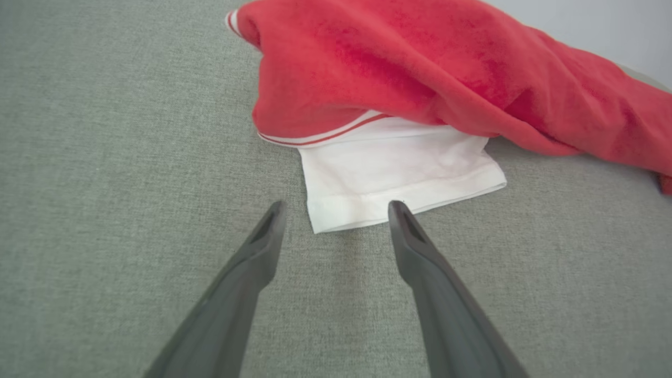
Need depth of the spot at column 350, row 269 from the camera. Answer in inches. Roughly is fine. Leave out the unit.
5
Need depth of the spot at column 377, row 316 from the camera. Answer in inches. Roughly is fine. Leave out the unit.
5
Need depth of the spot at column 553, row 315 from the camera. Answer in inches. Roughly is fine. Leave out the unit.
6
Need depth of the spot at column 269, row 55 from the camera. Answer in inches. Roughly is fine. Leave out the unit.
4
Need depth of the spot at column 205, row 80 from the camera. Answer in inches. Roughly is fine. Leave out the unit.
6
